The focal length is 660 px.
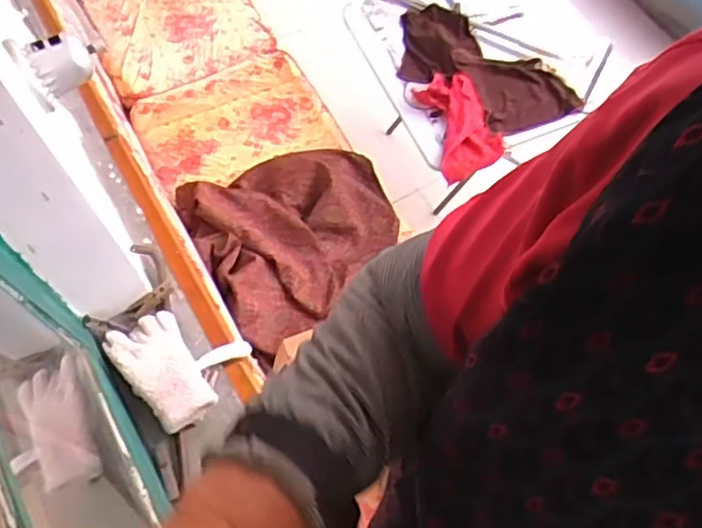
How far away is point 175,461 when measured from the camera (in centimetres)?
83.0

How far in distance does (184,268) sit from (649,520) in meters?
0.939

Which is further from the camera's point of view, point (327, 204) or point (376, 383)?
point (327, 204)

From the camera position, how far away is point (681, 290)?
0.780ft

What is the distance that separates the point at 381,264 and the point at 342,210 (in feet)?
4.063

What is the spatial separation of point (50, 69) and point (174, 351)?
0.371 meters

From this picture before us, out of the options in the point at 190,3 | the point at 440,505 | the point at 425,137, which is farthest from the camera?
the point at 190,3

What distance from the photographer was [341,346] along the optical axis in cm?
40.3

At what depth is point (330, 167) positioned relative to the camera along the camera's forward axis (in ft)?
5.575

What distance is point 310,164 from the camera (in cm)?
168.8

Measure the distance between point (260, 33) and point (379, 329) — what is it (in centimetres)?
172.3

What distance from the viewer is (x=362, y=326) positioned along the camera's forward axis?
0.412m

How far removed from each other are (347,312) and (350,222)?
1.264 metres

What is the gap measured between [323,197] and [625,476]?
4.729ft

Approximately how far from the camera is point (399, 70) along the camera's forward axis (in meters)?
1.697

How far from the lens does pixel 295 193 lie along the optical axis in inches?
65.51

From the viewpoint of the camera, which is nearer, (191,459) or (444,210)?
(191,459)

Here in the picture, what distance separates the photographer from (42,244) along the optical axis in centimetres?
72.1

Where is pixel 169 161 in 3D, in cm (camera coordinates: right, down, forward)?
(-48.1, -27.1, 176.8)

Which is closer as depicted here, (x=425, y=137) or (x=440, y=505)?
(x=440, y=505)

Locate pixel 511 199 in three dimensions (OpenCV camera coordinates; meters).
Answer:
(0.081, -0.033, 0.334)

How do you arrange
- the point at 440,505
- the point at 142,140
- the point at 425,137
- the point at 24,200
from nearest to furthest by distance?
the point at 440,505 < the point at 24,200 < the point at 425,137 < the point at 142,140

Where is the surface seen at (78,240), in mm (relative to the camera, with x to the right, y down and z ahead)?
(-308, -26, 754)
